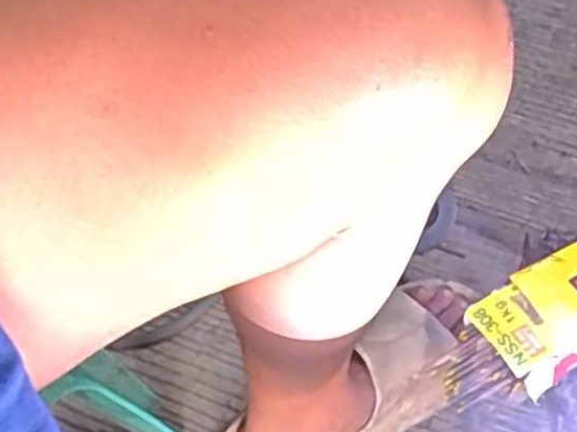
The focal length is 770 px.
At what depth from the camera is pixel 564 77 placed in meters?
0.949

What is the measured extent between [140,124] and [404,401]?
463mm

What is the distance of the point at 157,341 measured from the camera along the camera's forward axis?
0.806 metres

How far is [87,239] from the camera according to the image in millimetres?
317

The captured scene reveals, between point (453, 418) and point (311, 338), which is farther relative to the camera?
point (453, 418)

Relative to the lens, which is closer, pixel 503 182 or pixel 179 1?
pixel 179 1

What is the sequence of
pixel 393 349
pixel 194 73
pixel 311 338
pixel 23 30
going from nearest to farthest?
pixel 194 73 < pixel 23 30 < pixel 311 338 < pixel 393 349

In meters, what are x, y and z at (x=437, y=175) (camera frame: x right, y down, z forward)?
(0.066, -0.018, 0.336)

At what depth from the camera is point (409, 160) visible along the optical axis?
31.2 centimetres

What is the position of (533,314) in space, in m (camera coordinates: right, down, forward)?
(0.137, 0.055, 0.419)

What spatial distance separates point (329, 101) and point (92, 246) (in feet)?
0.377

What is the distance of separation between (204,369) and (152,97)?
539mm

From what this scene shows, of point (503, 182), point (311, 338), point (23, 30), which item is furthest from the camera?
point (503, 182)

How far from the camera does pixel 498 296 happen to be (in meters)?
0.427

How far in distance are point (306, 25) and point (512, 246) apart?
60.1cm

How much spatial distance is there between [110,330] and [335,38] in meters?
0.180

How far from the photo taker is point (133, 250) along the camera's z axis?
0.321 metres

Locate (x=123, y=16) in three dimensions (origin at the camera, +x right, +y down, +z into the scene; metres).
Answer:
(-0.057, -0.071, 0.290)

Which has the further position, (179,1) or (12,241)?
(12,241)

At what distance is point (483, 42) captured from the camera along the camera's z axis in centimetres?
27.8

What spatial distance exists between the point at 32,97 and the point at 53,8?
3.4cm

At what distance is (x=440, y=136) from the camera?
302mm

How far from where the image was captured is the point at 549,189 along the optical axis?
33.59 inches
